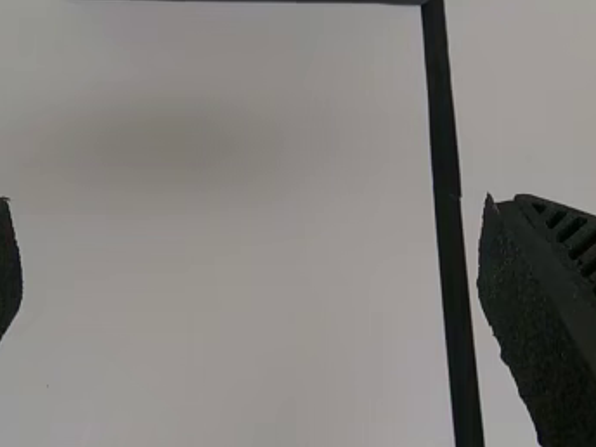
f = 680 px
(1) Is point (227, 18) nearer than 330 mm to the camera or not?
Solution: no
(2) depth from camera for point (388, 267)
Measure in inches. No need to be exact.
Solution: 18 in, roughly.
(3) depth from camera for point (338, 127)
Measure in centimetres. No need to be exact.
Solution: Depth: 49 cm.
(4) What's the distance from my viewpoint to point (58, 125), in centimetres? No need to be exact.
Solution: 49 cm.
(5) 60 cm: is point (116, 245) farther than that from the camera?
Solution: no
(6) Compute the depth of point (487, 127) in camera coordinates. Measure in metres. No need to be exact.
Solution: The depth is 0.49 m.
